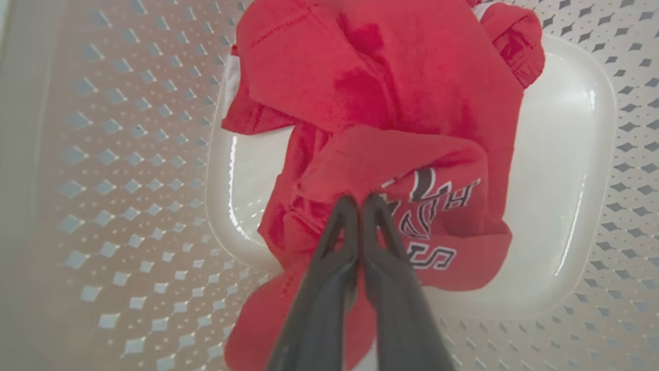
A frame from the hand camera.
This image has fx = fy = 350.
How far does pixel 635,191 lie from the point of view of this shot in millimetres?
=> Looks like 176 millimeters.
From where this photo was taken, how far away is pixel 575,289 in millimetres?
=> Depth: 199 millimeters.
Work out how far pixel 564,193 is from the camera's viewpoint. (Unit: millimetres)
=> Around 207 millimeters.
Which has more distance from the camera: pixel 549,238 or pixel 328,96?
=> Pixel 549,238 sits farther back.
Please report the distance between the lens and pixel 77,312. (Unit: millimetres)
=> Somewhere near 130 millimeters.
